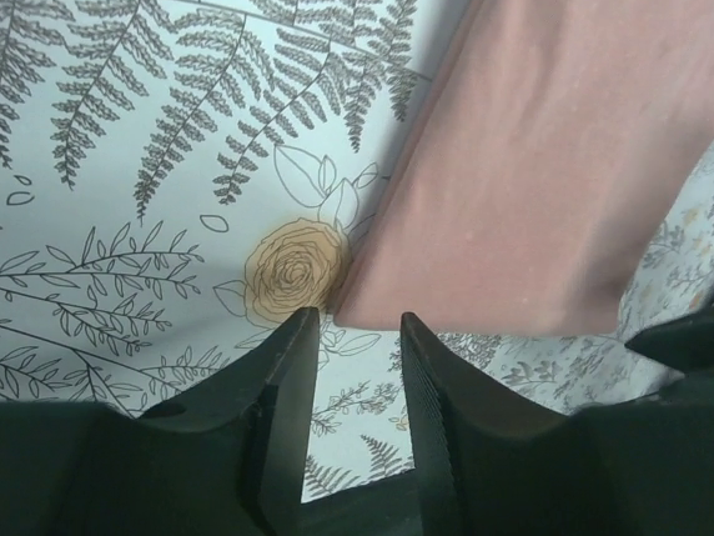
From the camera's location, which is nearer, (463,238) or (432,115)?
(432,115)

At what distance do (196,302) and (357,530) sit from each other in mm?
183

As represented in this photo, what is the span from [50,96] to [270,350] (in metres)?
0.072

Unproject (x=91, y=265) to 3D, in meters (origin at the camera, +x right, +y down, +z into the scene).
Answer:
(-0.067, -0.001, 0.124)

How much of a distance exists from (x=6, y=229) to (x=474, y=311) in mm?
170

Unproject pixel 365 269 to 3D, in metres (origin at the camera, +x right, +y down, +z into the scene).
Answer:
(0.003, 0.000, 0.169)

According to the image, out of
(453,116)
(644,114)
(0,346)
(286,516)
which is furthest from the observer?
(644,114)

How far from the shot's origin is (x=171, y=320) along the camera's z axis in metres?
0.144

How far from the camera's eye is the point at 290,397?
0.098 m

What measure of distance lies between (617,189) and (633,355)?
0.228 m

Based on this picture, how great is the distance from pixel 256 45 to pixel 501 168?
3.84 inches

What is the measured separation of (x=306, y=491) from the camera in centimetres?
22.1

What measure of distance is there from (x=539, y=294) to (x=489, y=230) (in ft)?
0.204

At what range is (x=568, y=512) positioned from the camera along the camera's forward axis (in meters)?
0.037

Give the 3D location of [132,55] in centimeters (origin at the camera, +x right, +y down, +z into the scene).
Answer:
(-5.0, -4.8, 10.8)

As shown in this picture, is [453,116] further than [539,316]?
No

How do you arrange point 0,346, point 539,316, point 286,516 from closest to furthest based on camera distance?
point 286,516, point 0,346, point 539,316

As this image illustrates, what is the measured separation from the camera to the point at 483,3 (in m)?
0.145

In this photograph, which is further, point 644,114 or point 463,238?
point 644,114

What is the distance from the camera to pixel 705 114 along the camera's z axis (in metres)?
0.256

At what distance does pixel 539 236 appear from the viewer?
212 mm

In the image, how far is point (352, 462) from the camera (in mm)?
233

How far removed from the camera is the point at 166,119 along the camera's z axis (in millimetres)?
118
